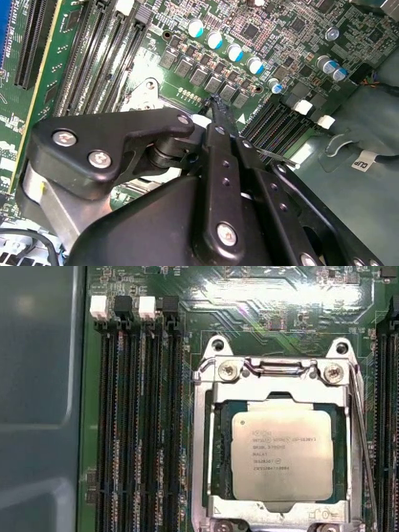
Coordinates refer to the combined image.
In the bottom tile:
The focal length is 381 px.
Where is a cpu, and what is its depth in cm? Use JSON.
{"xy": [285, 451], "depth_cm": 16.3}
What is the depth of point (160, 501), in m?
0.172
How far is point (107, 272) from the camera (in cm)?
17.7
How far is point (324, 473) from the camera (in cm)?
16.3
